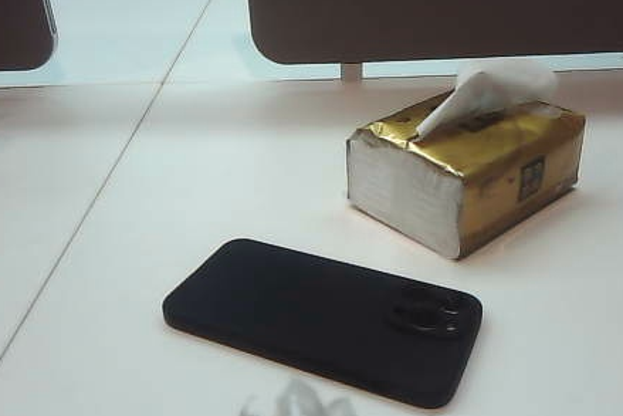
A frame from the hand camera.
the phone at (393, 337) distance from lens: 32.1cm
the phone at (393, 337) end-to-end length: 16.1cm
